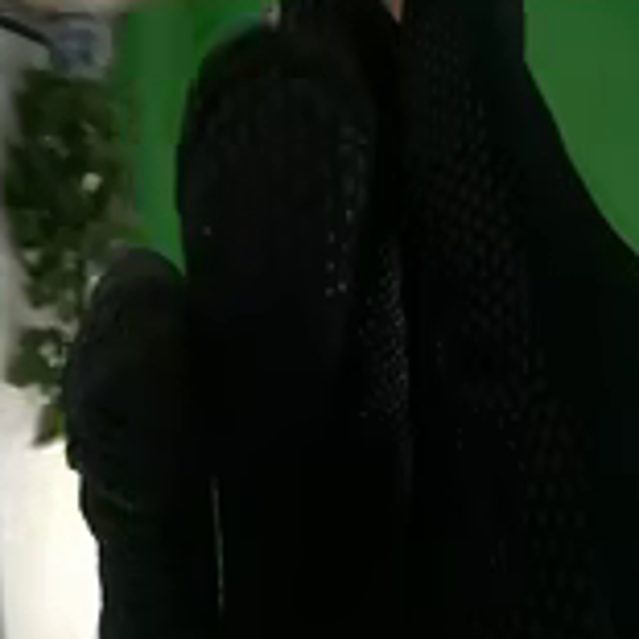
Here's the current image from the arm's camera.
lens-to-point at (47, 525) distance ... 9.9 feet
the point at (68, 253) depth estimate ... 9.6 feet
the point at (22, 401) to the point at (63, 476) dist ... 1.4 feet
the point at (22, 401) distance to camera ... 9.4 feet
